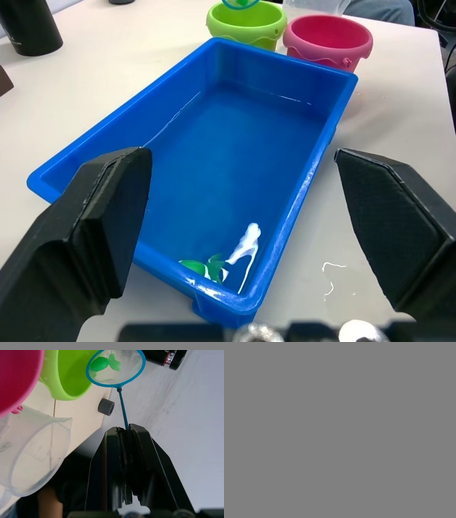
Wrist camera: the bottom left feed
- Does the gap between the lens and the surface at 135,430 exceed 5 cm? (yes/no)
- Yes
- Does the gap between the lens and the green fish seen at 104,363 exceed 31 cm? (yes/no)
- No
- Does the gap between the lens and the surface at 150,444 exceed 4.8 cm? (yes/no)
- Yes
- Does the gap between the lens and the surface at 165,421 exceed 30 cm? (yes/no)
- Yes
